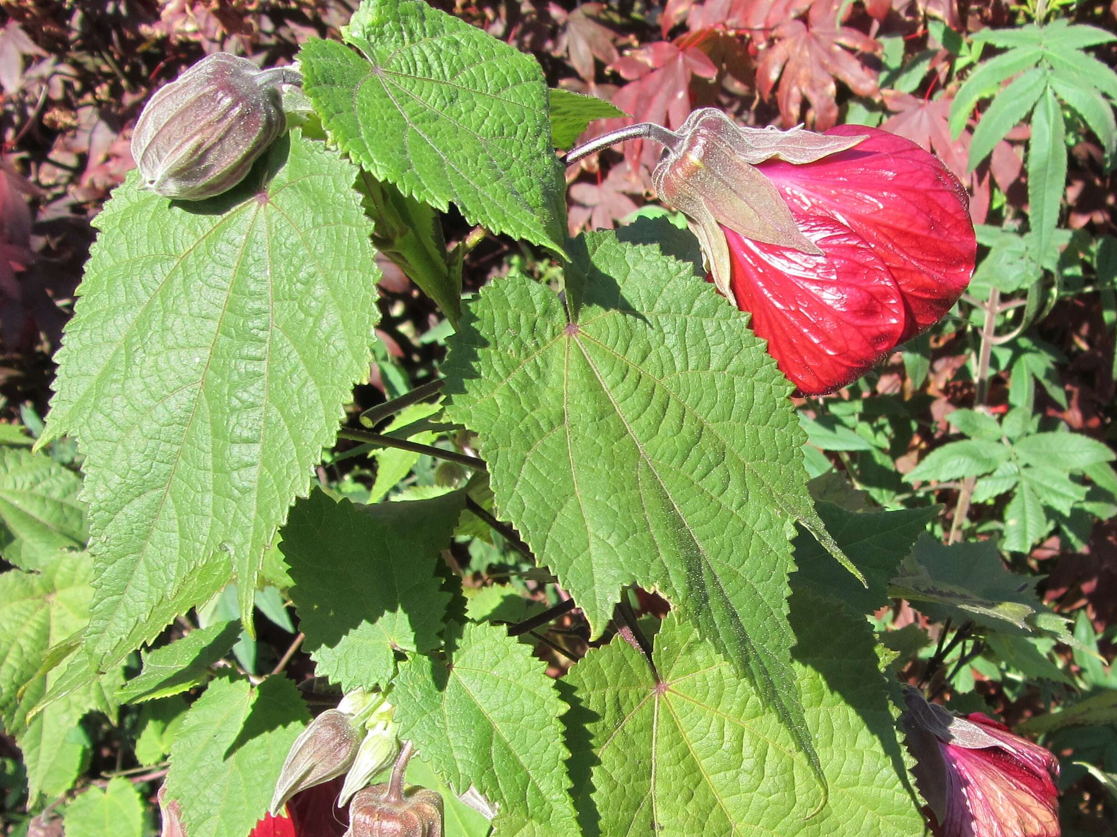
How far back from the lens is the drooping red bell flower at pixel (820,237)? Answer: 21.8 centimeters
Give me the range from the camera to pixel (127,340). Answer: 19.6 centimeters
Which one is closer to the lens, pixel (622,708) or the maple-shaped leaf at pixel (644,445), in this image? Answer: the maple-shaped leaf at pixel (644,445)
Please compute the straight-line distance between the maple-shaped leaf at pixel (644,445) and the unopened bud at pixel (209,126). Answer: 7.6 centimeters
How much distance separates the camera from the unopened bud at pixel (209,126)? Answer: 19.3 centimeters
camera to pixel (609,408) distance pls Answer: 21.1 centimeters
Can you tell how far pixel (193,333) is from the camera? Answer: 19.5 centimeters
